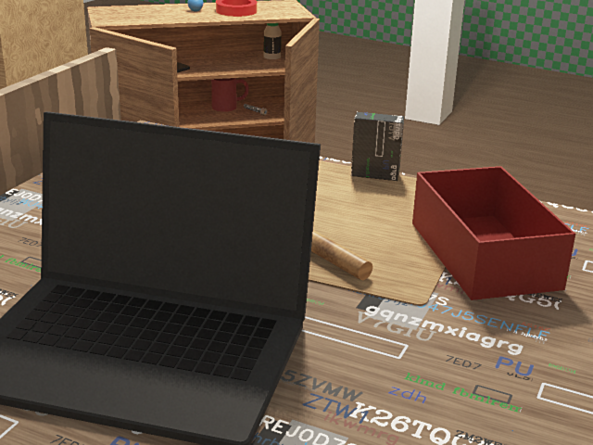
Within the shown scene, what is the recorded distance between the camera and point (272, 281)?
0.955 metres

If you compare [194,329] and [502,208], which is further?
[502,208]

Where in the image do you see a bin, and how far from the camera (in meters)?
[492,219], 1.205 meters

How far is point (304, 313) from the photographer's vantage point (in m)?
0.957

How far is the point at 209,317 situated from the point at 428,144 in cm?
244.2

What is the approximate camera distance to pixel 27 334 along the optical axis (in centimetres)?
91.9

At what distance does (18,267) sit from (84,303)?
0.473 feet

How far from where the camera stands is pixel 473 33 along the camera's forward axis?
4306 millimetres

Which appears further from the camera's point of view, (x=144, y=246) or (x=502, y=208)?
(x=502, y=208)

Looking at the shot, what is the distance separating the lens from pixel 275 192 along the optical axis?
36.74 inches

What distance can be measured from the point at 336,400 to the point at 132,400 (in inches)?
7.77

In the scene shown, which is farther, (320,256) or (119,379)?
(320,256)

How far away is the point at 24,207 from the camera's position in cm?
121.4

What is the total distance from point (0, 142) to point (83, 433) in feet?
2.085

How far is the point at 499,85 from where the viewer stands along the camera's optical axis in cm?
395.1

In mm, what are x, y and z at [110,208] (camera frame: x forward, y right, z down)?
(983, -210, -16)

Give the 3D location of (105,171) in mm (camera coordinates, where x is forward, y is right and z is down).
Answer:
(975, -214, -57)

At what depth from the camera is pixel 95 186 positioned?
0.982m
